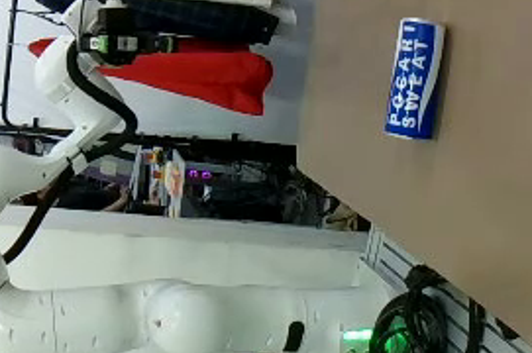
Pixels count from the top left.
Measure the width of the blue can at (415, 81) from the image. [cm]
About 5.3 cm.
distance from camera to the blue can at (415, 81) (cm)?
About 74.7 cm.
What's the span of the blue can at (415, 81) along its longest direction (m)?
About 0.132 m.
